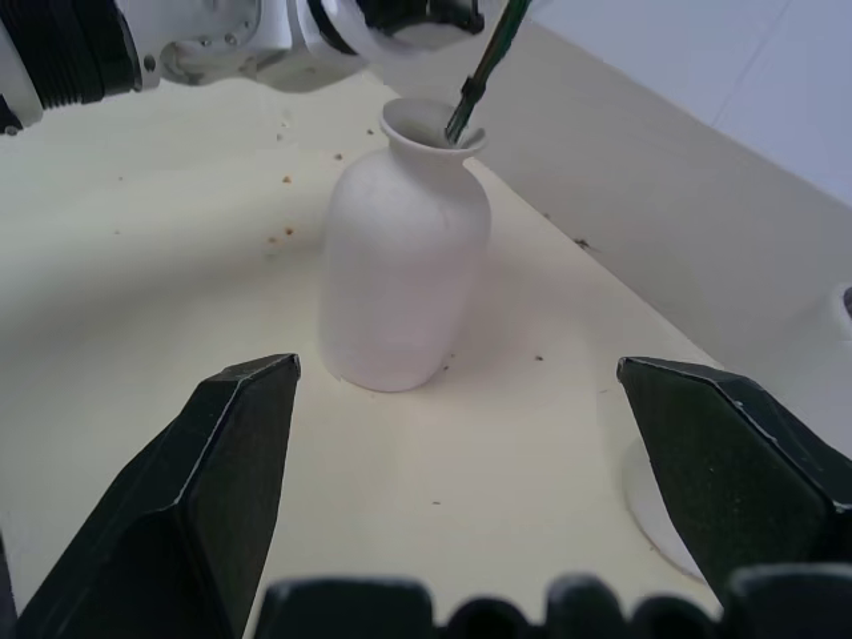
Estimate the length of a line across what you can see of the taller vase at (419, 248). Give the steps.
True size ≈ 7.4 cm
Edges: (326, 228), (480, 262)
Size in the image = √((480 − 326)² + (262 − 228)²) = 158 px
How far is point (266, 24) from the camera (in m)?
0.227
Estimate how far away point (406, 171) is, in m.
0.217
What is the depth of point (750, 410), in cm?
6.9
